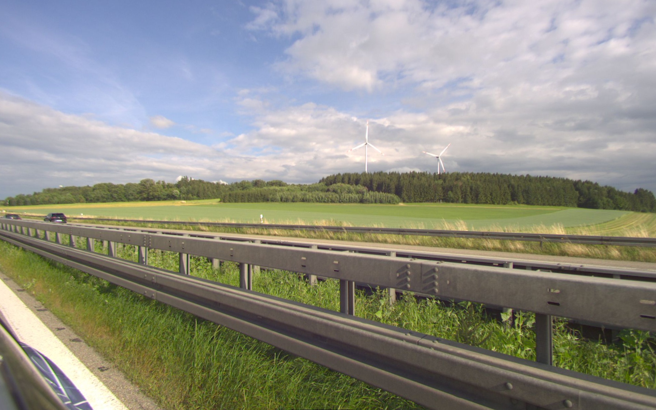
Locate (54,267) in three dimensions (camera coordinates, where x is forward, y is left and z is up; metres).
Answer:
(7.72, 6.08, -1.39)

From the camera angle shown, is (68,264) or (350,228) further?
(350,228)

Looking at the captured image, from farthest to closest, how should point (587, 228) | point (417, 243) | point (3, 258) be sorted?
point (417, 243) → point (587, 228) → point (3, 258)

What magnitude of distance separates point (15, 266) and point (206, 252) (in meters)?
6.63

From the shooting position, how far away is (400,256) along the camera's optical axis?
12291 mm

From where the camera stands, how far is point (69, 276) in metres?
6.45

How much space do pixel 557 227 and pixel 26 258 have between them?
17563 millimetres

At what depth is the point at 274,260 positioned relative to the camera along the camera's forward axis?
38.7 ft

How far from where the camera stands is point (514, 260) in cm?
1096

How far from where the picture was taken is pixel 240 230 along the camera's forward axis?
26.0 meters

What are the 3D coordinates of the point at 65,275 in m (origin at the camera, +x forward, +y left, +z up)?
(6.49, 4.91, -1.33)

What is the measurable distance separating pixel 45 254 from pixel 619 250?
16.9 m

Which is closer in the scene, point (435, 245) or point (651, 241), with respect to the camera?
point (651, 241)

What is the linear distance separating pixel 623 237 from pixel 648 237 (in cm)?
66

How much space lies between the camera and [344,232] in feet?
63.8

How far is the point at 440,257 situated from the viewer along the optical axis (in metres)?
11.9

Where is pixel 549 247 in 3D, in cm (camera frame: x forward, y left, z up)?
(1311, -871, -163)

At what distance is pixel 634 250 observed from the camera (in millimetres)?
11537

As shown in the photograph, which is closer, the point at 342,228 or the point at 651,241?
the point at 651,241

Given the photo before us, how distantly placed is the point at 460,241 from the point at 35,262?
1473cm

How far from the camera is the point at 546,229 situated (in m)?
13.3

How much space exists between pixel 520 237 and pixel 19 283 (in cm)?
1576

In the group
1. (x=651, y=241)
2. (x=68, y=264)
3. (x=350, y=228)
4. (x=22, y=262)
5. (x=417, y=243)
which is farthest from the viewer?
(x=350, y=228)
